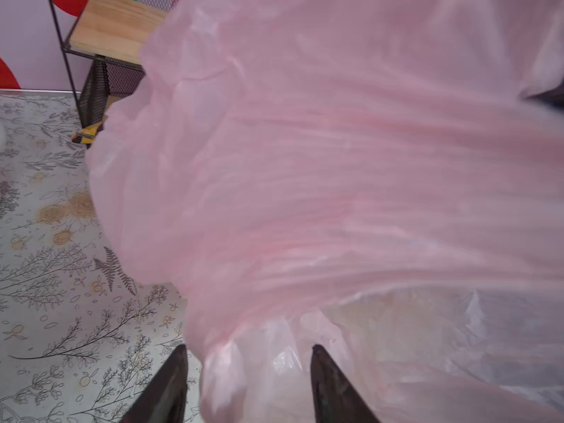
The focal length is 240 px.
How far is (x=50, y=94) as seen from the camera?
1.263 ft

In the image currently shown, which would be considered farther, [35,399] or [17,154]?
[17,154]

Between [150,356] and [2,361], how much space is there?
0.141 metres

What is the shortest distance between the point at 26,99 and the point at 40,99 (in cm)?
1.9

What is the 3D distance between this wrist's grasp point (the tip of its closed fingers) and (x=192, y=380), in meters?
0.234

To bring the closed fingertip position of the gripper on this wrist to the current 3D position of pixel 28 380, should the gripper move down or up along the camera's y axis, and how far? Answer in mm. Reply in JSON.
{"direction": "down", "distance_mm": 103}

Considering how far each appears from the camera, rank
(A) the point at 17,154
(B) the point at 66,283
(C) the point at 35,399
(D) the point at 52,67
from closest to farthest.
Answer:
(C) the point at 35,399
(B) the point at 66,283
(A) the point at 17,154
(D) the point at 52,67

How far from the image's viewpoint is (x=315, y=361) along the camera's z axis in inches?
3.25

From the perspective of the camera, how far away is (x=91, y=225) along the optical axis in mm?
301

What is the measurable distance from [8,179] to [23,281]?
15.1 centimetres

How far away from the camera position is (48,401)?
19.7 centimetres

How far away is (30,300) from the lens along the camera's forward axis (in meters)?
0.230

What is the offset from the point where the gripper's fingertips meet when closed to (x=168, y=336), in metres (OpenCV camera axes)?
(-0.128, 0.090, 0.182)

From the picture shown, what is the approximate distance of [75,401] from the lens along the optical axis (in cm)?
20.6

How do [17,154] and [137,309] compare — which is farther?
[17,154]

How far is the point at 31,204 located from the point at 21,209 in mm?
12

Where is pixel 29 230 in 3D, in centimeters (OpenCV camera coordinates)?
(-32.7, 2.2, 26.4)

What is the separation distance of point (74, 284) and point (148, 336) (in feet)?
0.359

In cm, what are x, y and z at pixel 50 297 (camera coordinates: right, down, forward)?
(-27.1, 9.4, 24.0)

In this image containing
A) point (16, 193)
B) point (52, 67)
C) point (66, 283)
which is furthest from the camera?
point (52, 67)

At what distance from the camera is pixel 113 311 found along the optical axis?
0.260 m

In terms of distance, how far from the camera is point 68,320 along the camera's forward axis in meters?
0.236

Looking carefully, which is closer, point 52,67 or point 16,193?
point 16,193

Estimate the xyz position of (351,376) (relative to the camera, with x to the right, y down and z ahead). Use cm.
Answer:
(4.8, 11.0, 17.2)

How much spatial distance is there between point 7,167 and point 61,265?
0.558ft

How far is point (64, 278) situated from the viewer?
25.5cm
